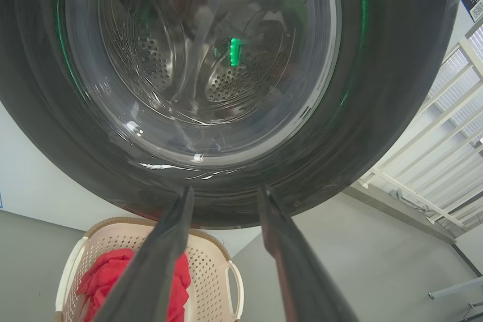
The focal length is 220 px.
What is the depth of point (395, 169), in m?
1.532
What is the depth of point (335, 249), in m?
0.930
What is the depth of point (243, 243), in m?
0.522
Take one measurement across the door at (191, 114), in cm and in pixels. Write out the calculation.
Real size ≈ 46.8 cm
Endpoints: (10, 114), (414, 114)
Apparent size = 414 - 10 = 404 px
